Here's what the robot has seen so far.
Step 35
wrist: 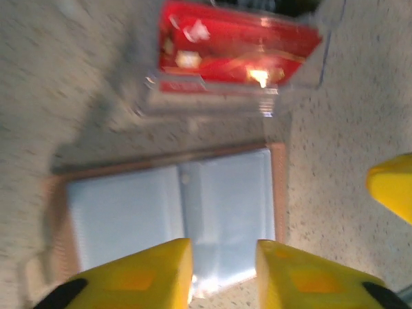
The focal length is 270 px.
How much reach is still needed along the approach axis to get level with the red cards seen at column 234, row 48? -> 82 mm
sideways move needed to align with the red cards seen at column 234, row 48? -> right 5 mm
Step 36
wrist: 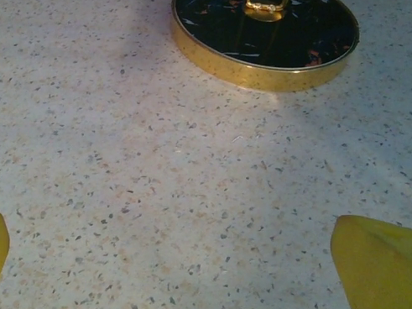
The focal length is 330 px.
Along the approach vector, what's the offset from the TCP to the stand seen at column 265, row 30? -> 194 mm
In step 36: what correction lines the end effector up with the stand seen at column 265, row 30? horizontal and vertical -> right 76 mm, then up 14 mm
